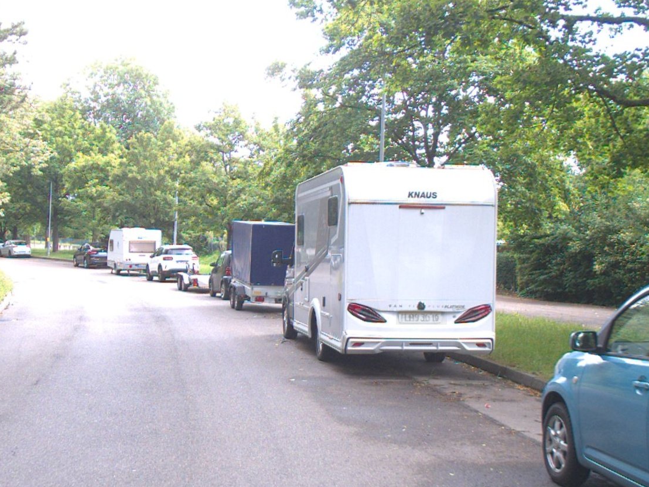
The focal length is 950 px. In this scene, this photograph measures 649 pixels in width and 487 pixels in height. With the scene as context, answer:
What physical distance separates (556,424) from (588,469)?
1.38 feet

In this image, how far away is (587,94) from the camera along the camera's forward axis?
19.5 metres

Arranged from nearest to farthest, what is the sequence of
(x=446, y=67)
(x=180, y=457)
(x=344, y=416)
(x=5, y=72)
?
(x=180, y=457) → (x=344, y=416) → (x=446, y=67) → (x=5, y=72)

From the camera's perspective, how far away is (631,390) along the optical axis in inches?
235

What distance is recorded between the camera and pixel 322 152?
89.3 ft

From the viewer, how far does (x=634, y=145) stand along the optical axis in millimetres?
17731

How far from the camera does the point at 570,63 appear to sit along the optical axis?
16.9 m

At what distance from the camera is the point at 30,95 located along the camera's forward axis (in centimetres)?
2619

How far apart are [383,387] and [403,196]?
2.56 meters

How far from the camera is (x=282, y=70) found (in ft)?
82.3

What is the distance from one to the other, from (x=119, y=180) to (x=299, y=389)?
5297cm

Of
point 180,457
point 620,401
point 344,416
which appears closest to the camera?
point 620,401

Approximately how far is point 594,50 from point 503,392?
7.99 metres

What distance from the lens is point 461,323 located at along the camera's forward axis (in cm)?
1313

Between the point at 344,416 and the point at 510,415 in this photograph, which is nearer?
the point at 344,416

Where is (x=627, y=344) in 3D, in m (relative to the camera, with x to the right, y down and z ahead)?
(1.99, 0.64, 6.43)

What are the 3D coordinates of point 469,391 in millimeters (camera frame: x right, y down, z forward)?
(1752, 1718, 11639)

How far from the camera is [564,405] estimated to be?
23.0 ft

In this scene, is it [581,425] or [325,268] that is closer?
[581,425]

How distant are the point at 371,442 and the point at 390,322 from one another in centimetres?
484

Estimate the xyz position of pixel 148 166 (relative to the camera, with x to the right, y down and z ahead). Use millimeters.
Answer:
(-11331, -4778, 60441)

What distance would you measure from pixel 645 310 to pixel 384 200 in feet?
22.3

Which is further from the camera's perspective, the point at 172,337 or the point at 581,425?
the point at 172,337
